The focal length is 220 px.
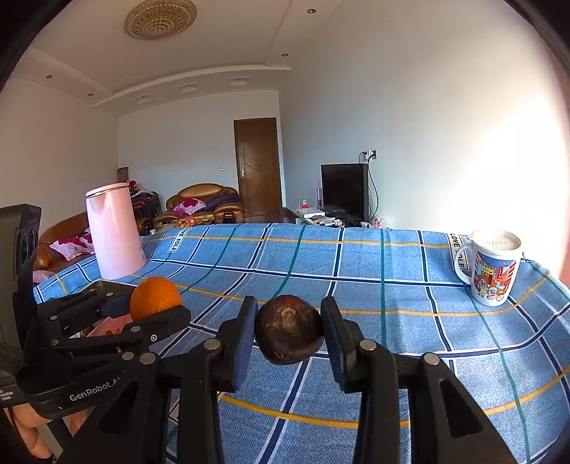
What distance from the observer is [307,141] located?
2826mm

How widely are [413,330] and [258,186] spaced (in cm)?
445.3

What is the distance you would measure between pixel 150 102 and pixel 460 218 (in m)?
5.019

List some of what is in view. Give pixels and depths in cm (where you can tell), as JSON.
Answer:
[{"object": "printed white mug", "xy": [493, 271]}, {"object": "dark brown round fruit", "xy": [289, 333], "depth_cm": 10.3}]

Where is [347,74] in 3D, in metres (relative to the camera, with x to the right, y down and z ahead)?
(0.554, -1.573, 1.505)

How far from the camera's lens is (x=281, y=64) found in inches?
106.13

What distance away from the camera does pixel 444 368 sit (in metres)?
0.054

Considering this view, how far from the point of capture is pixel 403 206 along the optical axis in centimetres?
133.5

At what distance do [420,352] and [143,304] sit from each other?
25.6 centimetres

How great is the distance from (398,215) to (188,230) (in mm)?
1374

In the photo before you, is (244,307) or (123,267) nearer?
(244,307)

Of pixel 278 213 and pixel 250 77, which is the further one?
pixel 278 213

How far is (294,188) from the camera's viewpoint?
150.80 inches

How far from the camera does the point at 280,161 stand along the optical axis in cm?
435.3

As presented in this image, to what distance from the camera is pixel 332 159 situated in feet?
7.338

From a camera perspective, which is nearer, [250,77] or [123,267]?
[123,267]

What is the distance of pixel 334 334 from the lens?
84 millimetres

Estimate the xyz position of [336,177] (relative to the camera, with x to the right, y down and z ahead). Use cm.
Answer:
(43.3, -60.2, 184.7)
